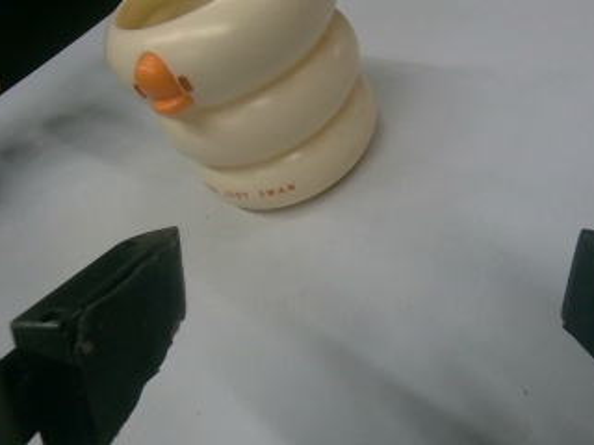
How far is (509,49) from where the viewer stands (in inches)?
8.45

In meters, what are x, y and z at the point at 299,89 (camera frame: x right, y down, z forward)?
(0.001, -0.053, 0.160)

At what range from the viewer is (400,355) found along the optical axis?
14.3 centimetres

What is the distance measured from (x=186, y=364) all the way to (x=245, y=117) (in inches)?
4.21

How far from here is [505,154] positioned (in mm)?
174

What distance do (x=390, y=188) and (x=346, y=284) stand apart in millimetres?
53

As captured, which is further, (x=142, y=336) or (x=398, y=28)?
(x=398, y=28)

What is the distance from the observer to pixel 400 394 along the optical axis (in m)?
0.14

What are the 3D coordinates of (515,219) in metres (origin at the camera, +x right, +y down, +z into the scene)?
(0.087, -0.001, 0.154)

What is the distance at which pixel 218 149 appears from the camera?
172mm

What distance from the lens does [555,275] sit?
0.445 ft

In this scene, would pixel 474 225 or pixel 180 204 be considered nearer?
pixel 474 225

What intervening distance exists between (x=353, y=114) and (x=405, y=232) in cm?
6.1

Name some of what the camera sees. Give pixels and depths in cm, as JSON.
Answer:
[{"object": "orange beak", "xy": [160, 82], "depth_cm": 14.4}]

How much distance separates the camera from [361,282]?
0.17 metres

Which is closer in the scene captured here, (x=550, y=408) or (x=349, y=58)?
(x=550, y=408)

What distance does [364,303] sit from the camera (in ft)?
0.53
